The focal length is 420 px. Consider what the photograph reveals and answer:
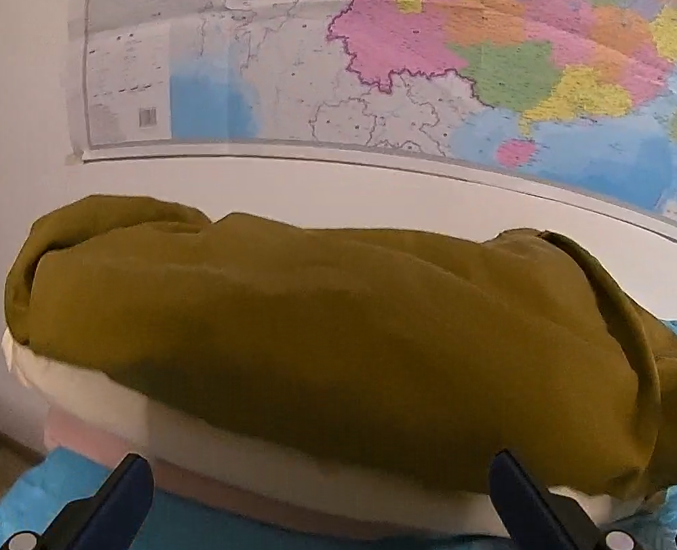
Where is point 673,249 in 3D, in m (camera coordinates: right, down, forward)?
(0.350, -0.042, 0.334)

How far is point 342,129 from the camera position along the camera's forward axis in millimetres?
381

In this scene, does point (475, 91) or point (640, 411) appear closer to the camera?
point (640, 411)

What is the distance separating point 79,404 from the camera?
0.206m

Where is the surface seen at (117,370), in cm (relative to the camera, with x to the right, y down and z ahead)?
(-11.1, 4.5, 18.5)

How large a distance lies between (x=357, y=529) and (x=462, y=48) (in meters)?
0.375

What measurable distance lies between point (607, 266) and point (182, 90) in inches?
18.70

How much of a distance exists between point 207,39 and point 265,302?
33.5cm

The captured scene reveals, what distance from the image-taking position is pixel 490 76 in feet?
1.075

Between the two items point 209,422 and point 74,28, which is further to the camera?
point 74,28

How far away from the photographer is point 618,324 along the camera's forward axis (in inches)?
8.01

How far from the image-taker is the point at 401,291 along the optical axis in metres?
0.197

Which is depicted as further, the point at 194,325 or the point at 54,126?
the point at 54,126

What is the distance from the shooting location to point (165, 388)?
177 mm

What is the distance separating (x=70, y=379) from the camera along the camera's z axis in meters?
0.208

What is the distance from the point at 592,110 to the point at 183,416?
40.2cm

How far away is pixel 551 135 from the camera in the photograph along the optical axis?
0.333 metres

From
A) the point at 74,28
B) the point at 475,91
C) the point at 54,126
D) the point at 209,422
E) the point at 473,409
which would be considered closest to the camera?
the point at 473,409

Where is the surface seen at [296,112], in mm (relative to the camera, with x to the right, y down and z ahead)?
(-38, -159, 384)

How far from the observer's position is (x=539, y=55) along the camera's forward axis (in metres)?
0.307

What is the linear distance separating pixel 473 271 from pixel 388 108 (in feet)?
0.640

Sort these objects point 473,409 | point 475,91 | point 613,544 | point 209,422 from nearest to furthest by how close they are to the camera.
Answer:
point 613,544 → point 473,409 → point 209,422 → point 475,91

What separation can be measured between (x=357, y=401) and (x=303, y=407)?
0.071 feet
